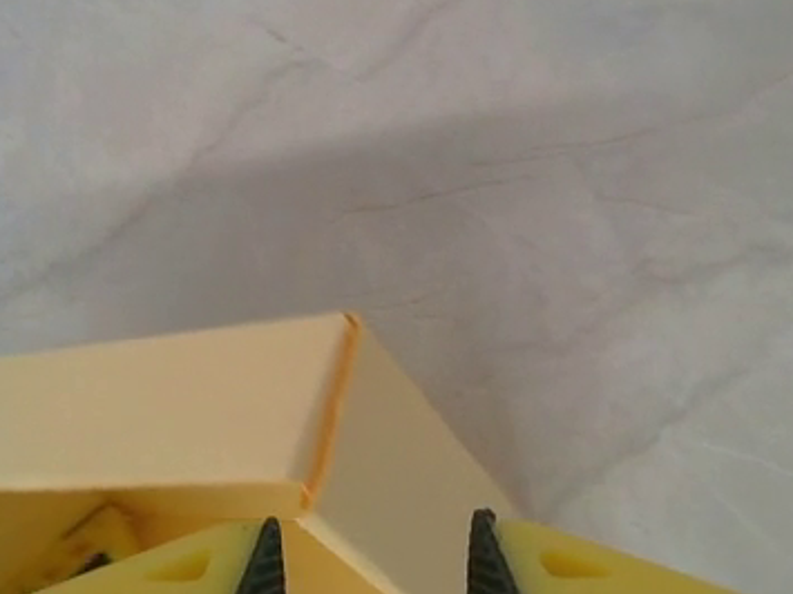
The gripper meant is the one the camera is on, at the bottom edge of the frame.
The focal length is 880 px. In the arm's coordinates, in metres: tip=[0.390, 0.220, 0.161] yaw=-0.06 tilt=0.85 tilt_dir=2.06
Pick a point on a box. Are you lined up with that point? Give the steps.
Box: pixel (148, 425)
Where the gripper would land if lowered straight down: (679, 495)
Offset right in the image ≈ -0.082 m
Offset up in the image ≈ 0.017 m
Image right, in the arm's axes = (cos(yaw), sin(yaw)) = (cos(-0.06), sin(-0.06)) = (0.998, -0.060)
Image up, in the arm's axes = (-sin(yaw), cos(yaw)) = (0.060, 0.998)
Move = offset right × image right + offset up × image up = -0.082 × (0.998, -0.060) + 0.017 × (0.060, 0.998) = (-0.081, 0.022) m
Goal = tip + move = (0.390, 0.220) + (-0.081, 0.022) = (0.309, 0.242) m
Length of the move = √((-0.081)² + 0.022²) = 0.084 m
Lined up (within 0.02 m)? 0.084 ≥ 0.02, so no
